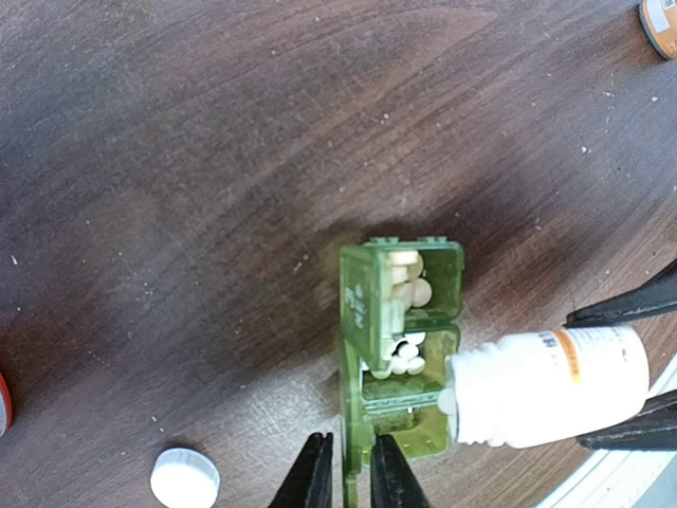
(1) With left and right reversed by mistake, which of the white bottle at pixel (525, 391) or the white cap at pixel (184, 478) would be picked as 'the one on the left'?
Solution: the white bottle
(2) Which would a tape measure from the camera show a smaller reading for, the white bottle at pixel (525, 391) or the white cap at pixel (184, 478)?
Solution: the white bottle
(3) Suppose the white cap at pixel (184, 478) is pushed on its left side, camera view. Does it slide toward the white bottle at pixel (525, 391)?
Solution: yes
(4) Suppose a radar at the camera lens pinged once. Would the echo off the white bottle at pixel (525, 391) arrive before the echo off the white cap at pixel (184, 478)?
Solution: yes
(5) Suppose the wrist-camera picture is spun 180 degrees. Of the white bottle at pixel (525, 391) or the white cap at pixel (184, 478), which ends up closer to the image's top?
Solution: the white cap
